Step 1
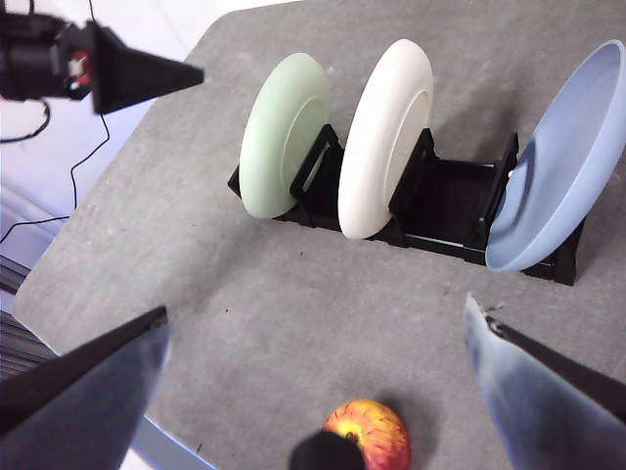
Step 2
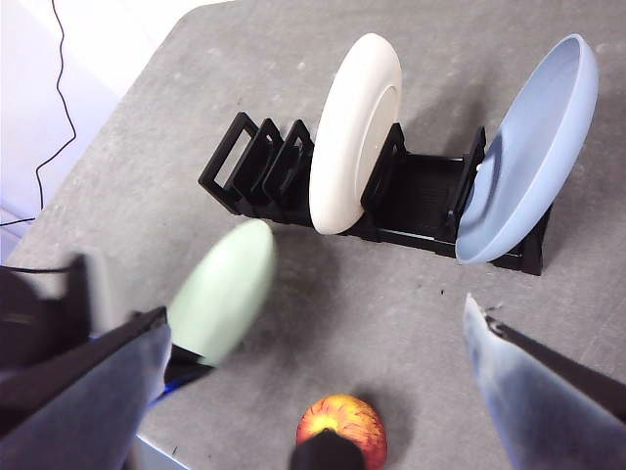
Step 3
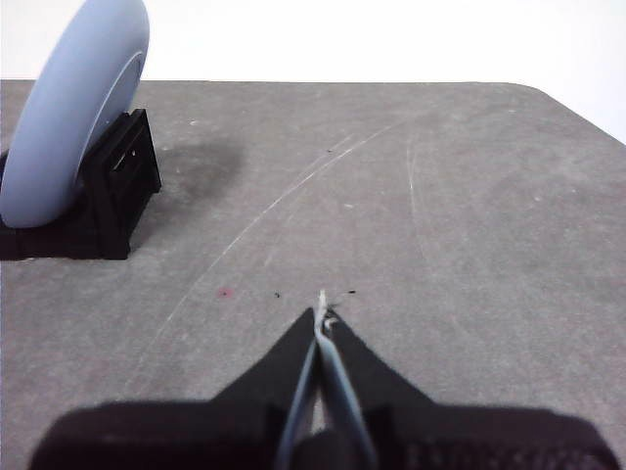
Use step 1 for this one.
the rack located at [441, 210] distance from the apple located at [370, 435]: 25.8 cm.
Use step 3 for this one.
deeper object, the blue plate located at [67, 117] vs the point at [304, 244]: The point at [304, 244].
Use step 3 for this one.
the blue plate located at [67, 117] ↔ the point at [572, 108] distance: 79.7 cm.
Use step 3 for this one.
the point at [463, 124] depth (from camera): 59.3 cm.
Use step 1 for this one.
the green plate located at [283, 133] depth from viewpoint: 46.2 cm.
